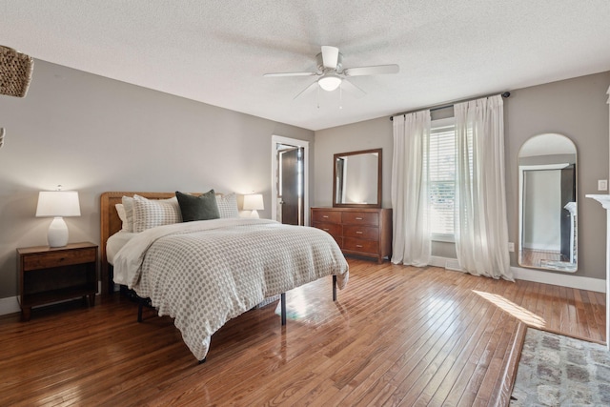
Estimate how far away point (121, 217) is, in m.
3.236
